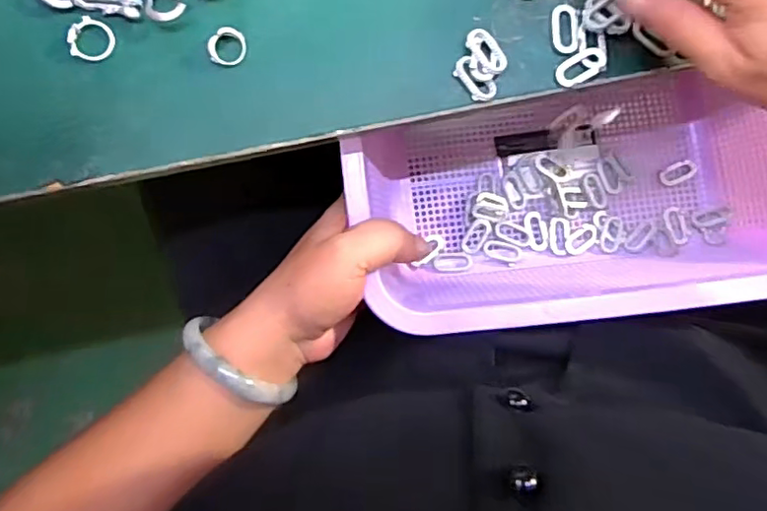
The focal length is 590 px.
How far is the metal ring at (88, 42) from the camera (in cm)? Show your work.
Edges: (66, 39), (116, 40)
Real span ≈ 2.4 cm
Span in the image = sqrt((116 - 66)^2 + (40 - 39)^2) = 50 px
Distance = focal length * real span / span in the image = 590 * 2.4 / 50 = 28.3 cm
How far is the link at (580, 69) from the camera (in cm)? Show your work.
Edges: (556, 82), (606, 50)
Real span ≈ 2.9 cm
Span in the image = sqrt((606 - 556)^2 + (82 - 50)^2) = 59 px
Distance = focal length * real span / span in the image = 590 * 2.9 / 59 = 29.0 cm
